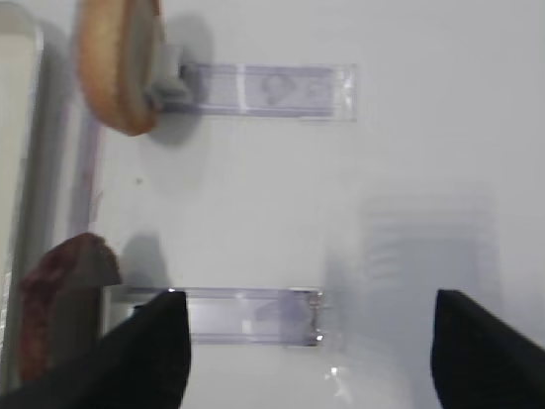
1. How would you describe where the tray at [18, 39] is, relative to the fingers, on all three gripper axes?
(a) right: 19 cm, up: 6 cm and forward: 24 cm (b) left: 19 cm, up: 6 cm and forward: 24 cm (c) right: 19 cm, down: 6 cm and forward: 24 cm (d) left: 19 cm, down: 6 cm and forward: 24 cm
(b) left: 19 cm, up: 6 cm and forward: 24 cm
